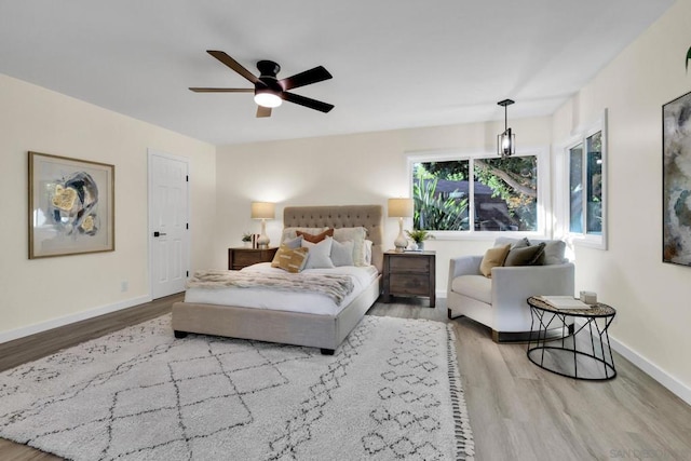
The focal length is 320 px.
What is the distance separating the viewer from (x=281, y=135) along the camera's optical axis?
507 centimetres

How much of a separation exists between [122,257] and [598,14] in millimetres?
5267

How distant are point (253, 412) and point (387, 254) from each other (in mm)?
2746

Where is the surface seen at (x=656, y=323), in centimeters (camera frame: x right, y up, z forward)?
(219, -65, 227)

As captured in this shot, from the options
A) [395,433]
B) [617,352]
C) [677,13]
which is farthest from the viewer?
[617,352]

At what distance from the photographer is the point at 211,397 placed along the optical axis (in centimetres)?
201

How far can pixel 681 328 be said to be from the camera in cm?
204

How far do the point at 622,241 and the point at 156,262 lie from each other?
17.6ft

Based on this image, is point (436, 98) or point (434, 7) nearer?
point (434, 7)

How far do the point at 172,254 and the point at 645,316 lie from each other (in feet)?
17.9

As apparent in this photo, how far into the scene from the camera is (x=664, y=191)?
7.11 feet

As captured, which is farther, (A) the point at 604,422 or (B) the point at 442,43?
(B) the point at 442,43

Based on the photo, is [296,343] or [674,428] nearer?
[674,428]

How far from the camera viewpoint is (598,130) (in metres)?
3.11

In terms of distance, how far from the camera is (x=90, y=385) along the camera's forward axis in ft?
7.07

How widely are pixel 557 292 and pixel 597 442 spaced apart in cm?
155

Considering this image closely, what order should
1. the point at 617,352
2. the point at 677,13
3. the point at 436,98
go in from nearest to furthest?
1. the point at 677,13
2. the point at 617,352
3. the point at 436,98

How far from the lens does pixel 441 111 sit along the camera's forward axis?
4.02m

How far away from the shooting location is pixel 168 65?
9.27 feet

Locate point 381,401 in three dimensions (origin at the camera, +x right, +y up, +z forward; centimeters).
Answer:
(22, -104, 197)

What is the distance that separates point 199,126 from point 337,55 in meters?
2.80

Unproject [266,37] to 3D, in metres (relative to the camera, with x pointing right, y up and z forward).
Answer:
(-0.59, 1.44, 2.40)

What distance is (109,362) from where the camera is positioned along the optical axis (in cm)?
252
